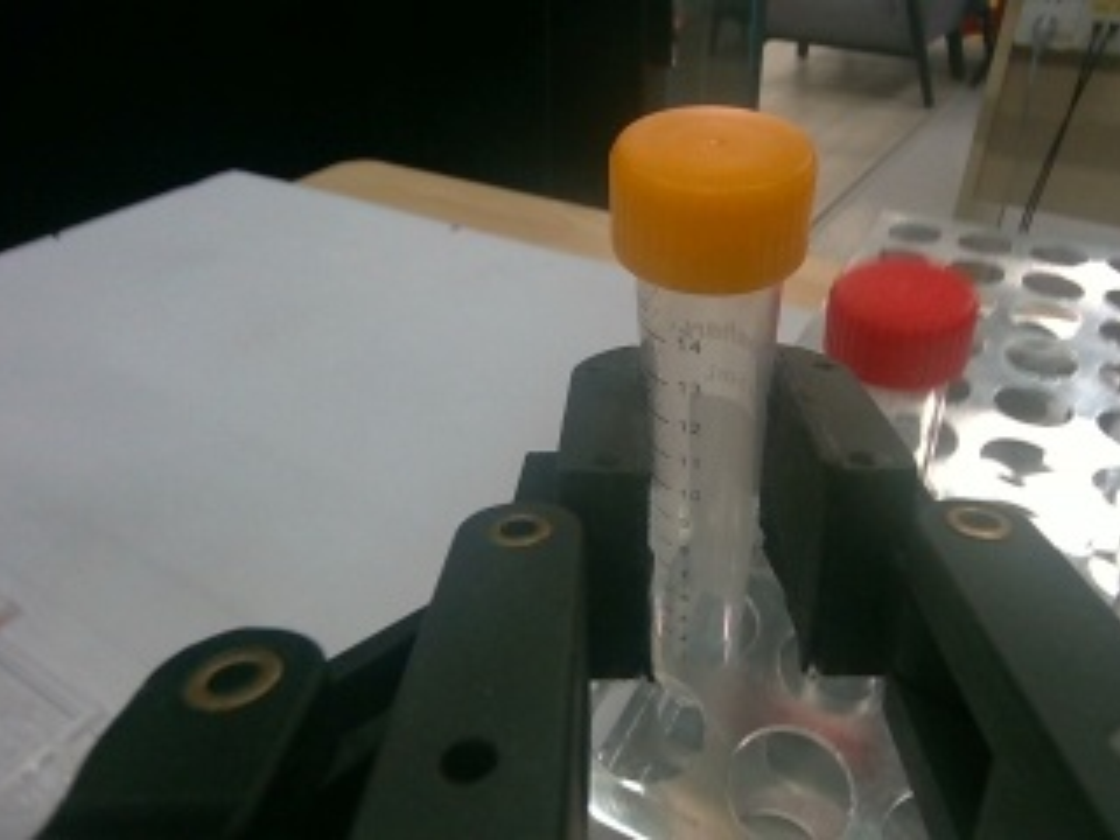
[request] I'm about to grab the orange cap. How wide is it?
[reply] Roughly 1.8 centimeters
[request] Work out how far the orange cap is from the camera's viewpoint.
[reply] Roughly 6.4 centimeters
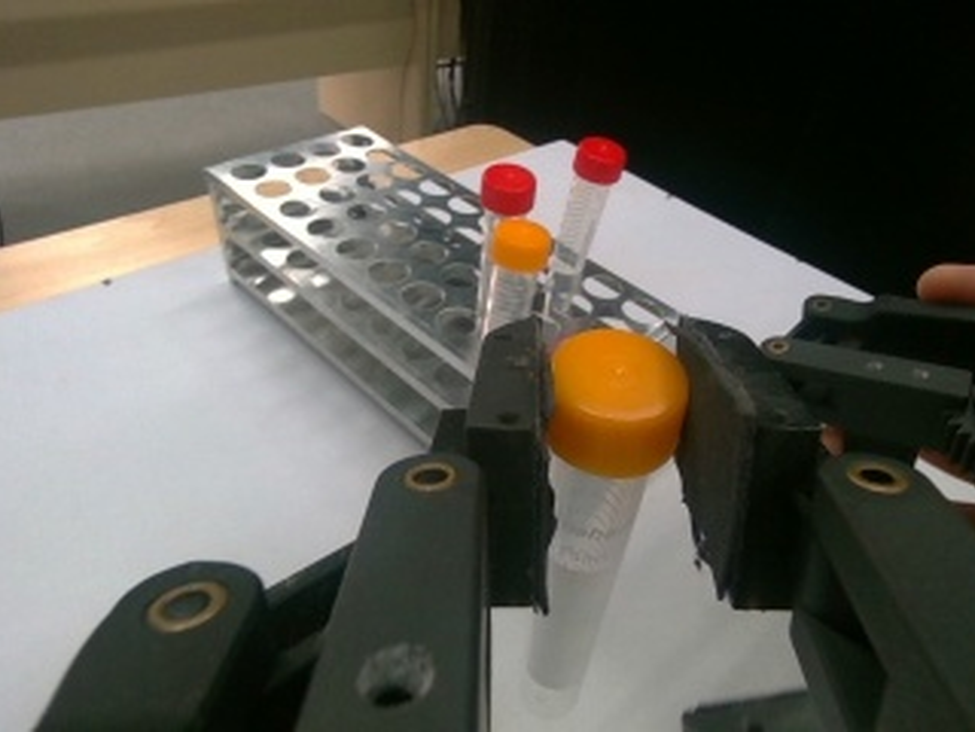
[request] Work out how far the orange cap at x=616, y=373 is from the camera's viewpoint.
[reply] Roughly 10.3 centimeters
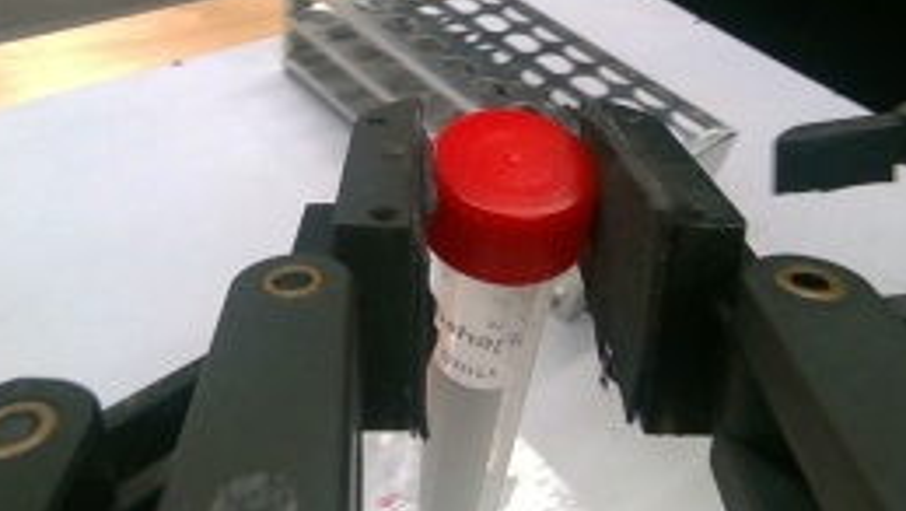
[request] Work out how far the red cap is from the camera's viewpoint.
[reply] Roughly 10.4 centimeters
